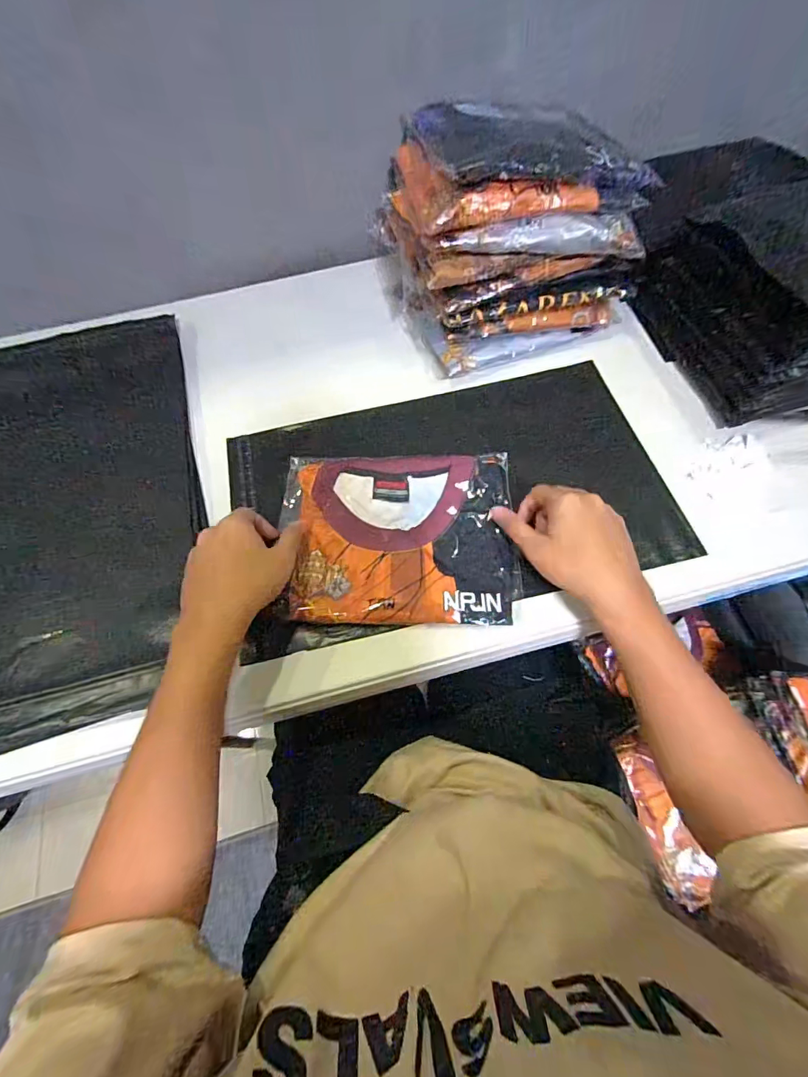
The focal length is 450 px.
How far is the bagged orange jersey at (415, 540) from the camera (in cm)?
46.6
